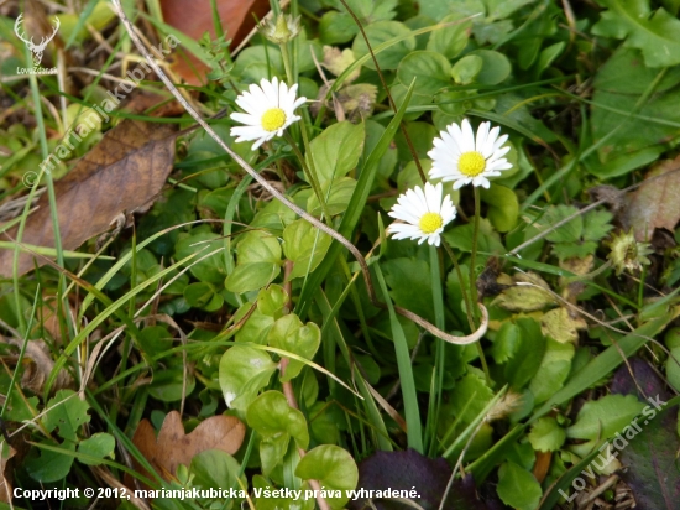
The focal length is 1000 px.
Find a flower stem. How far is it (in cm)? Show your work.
Location: (475, 280)
Edges: (472, 188), (487, 384)
Size in pixels = √((487 − 472)² + (384 − 188)²) = 197 px
Actual size ≈ 5.2 cm
Depth = focal length × actual size / size in pixels = 1000 × 5.2 / 197 = 26.4 cm
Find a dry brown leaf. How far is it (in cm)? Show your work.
Location: (183, 442)
Edges: (132, 458), (245, 427)
Size in pixels = √((245 − 132)² + (458 − 427)²) = 117 px
Actual size ≈ 3.3 cm
Depth = focal length × actual size / size in pixels = 1000 × 3.3 / 117 = 28.2 cm
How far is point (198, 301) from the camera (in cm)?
30.3
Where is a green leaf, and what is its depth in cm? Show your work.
Location: (276, 427)
Edges: (270, 391), (281, 461)
Size in pixels = √((281 − 270)² + (461 − 391)²) = 71 px
Actual size ≈ 1.9 cm
Depth = focal length × actual size / size in pixels = 1000 × 1.9 / 71 = 26.8 cm
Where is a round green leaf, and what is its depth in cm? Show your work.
Location: (244, 375)
Edges: (230, 407), (255, 349)
Size in pixels = √((255 − 230)² + (407 − 349)²) = 63 px
Actual size ≈ 1.7 cm
Depth = focal length × actual size / size in pixels = 1000 × 1.7 / 63 = 27.0 cm
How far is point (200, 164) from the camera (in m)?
0.32
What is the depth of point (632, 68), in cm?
31.2
